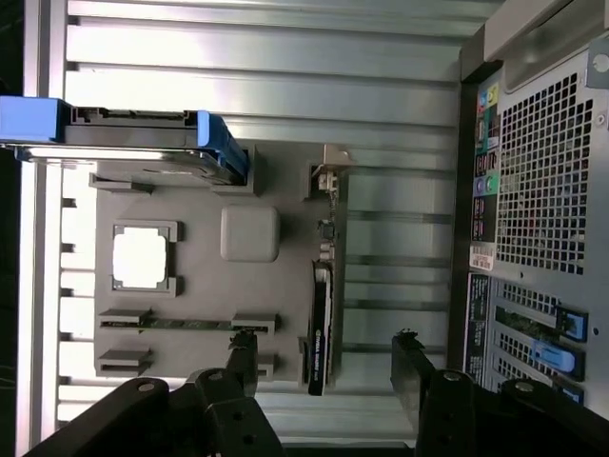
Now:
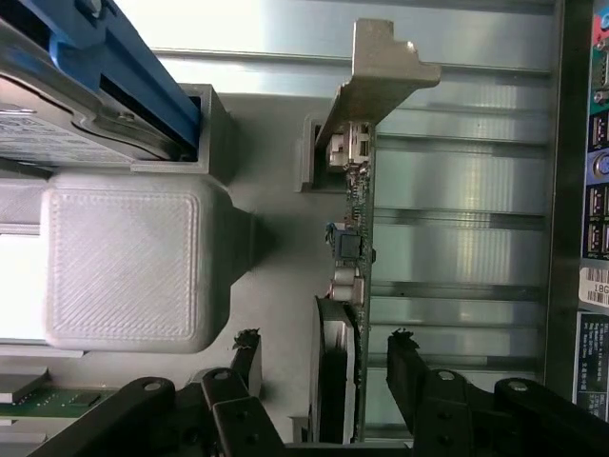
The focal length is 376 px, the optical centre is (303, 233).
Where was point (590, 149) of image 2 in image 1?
[475, 176]
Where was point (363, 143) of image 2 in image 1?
[333, 181]
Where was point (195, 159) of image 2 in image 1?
[244, 184]
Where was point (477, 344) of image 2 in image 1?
[412, 294]
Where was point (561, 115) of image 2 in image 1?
[459, 155]
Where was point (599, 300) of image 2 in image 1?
[481, 265]
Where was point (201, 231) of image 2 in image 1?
[273, 223]
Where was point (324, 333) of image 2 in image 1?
[315, 276]
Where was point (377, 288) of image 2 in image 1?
[350, 260]
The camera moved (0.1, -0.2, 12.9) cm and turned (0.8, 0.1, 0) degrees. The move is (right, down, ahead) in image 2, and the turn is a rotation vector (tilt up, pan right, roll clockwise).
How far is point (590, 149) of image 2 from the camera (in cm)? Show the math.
In image 1: (475, 176)
Lens distortion: small
Without the rotation = (475, 176) rotated by (-0.8, -0.1, 0) degrees = (474, 181)
Shift in x = 474 - 590 = -116 px
Pixels from centre = 474 - 303 = 171 px
Depth = (focal length · move right - pixels from centre · move ahead) / shift = (376 · 0.1 - 171 · 12.9) / (-116) = (37.6 - 2205.9) / (-116) = -2168.3 / (-116) = 18.7 cm
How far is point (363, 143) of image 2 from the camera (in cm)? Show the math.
In image 1: (333, 181)
Lens distortion: small
Without the rotation = (333, 181) rotated by (-0.8, -0.1, 0) degrees = (332, 186)
Shift in y = 186 - 143 = 43 px
Pixels from centre = 186 - 233 = -47 px
Depth = (focal length · move down - pixels from centre · move ahead) / shift = (376 · (-0.2) - (-47) · 12.9) / 43 = (-75.2 - (-606.3)) / 43 = 531.1 / 43 = 12.4 cm
